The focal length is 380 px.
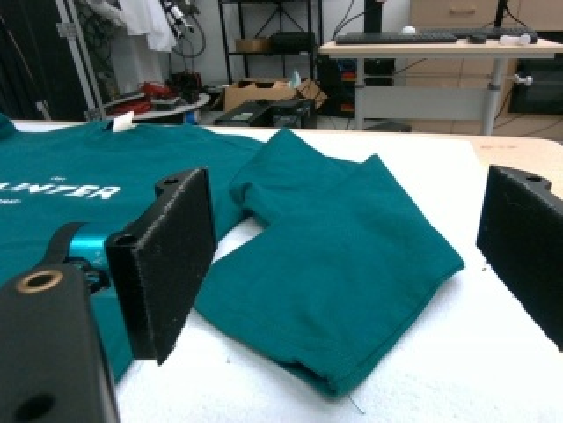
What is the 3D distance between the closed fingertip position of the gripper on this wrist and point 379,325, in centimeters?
7.9

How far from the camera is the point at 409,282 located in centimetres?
19.0

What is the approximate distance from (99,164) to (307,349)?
0.299 m

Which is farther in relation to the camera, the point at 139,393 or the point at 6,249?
the point at 6,249

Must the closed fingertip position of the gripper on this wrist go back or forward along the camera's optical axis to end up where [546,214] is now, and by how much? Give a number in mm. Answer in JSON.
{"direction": "back", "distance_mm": 32}

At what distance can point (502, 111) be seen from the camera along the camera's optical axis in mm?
2216

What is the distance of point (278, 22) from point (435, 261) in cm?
331.3

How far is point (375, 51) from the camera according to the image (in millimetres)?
1400

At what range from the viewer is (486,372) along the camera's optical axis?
0.481ft

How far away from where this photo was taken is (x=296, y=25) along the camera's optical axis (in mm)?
3071

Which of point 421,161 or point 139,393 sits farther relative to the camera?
point 421,161

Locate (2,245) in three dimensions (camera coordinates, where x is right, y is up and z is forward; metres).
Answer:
(-0.171, -0.021, 0.252)

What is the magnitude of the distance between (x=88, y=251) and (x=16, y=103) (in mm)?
1922

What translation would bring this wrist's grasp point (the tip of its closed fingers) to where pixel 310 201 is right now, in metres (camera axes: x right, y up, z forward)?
(0.003, 0.014, 0.176)

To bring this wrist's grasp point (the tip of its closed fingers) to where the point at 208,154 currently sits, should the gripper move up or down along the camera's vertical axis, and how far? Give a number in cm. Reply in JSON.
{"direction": "up", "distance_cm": 6.3}

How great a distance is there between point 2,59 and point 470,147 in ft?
6.096

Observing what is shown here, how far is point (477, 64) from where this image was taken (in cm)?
230.4

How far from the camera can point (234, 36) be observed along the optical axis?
3256mm

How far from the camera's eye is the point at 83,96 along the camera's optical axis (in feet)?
6.331

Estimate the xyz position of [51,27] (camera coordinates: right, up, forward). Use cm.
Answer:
(-99.9, 80.7, 176.2)

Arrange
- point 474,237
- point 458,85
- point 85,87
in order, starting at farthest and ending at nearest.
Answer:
point 458,85
point 85,87
point 474,237

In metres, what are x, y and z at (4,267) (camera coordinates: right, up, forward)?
(-0.157, -0.032, 0.232)

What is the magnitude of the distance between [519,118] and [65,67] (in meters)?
2.458

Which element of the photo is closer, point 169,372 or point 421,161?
point 169,372

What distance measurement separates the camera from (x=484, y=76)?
2.314 meters

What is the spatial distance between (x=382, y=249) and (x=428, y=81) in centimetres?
261.6

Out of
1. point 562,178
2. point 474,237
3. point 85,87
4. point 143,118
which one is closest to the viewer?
point 474,237
